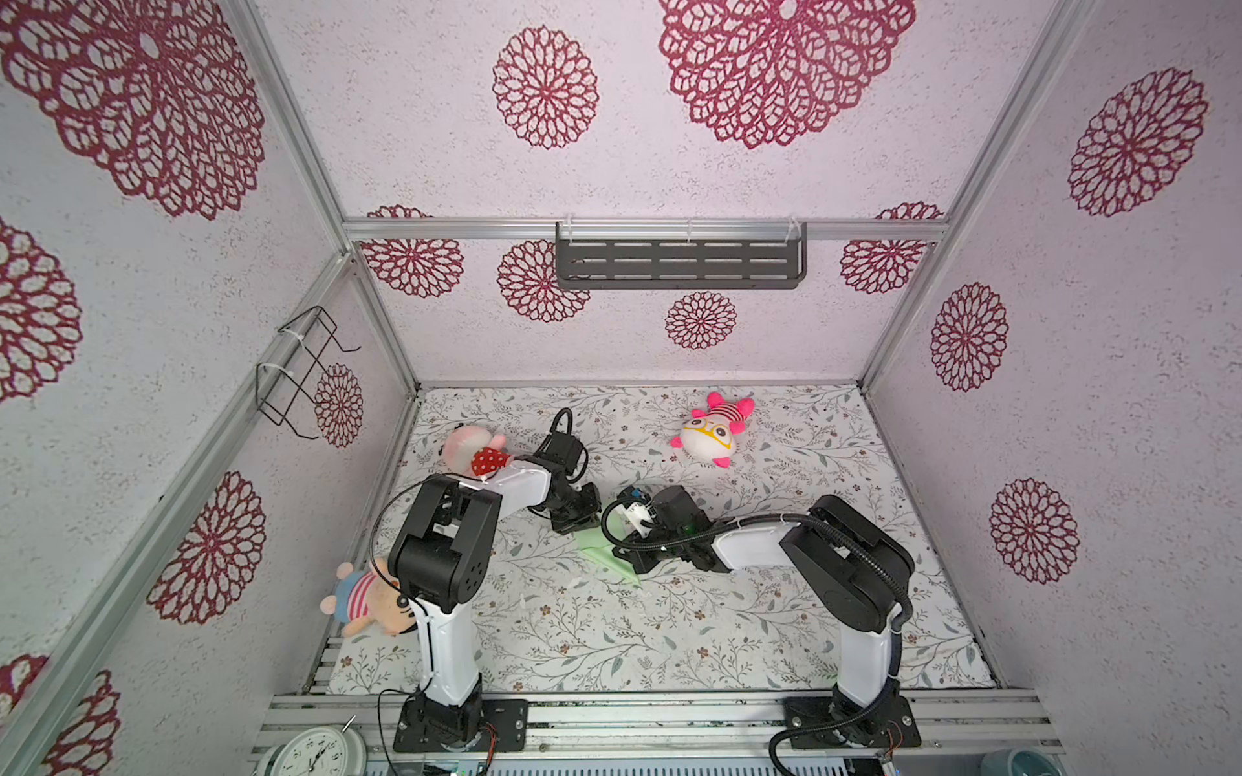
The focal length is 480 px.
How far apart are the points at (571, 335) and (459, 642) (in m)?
0.762
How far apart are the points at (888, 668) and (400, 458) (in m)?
1.018
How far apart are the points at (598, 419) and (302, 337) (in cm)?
61.8
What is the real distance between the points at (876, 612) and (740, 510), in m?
0.513
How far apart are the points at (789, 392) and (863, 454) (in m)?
0.234
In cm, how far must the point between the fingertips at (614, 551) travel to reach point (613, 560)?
2.2
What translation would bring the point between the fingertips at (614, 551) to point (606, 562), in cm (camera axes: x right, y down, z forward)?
-1.6, 1.7, -1.8
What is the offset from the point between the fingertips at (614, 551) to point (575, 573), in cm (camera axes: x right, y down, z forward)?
-7.5, 3.8, -1.9
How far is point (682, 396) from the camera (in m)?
1.222
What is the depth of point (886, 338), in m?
1.163
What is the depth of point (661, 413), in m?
1.180
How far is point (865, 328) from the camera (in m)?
1.171
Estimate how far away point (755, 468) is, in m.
1.079
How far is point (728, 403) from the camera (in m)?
1.122
